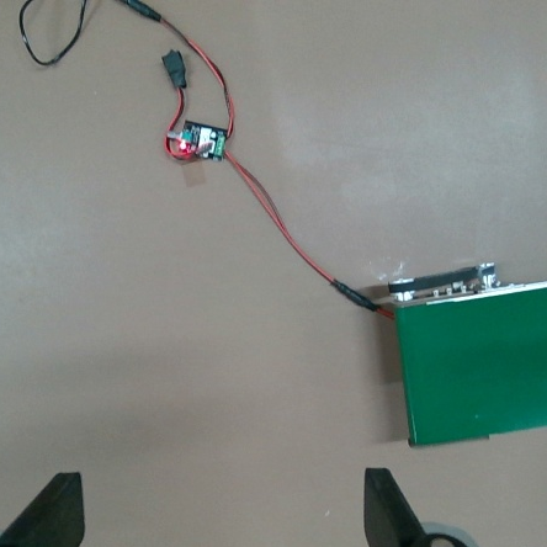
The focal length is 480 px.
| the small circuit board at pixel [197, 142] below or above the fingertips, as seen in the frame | above |
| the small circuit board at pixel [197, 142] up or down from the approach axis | up |
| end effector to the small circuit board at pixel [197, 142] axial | 38.6cm |
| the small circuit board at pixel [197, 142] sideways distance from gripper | 5.6cm left |
